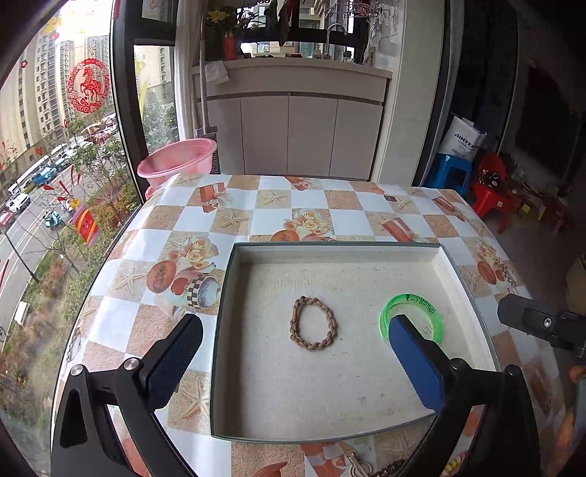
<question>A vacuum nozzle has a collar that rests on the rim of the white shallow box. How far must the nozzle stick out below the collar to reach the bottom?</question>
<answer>around 3 cm</answer>
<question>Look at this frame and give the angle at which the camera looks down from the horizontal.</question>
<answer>around 42°</answer>
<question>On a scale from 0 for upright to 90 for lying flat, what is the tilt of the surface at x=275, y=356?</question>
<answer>around 86°</answer>
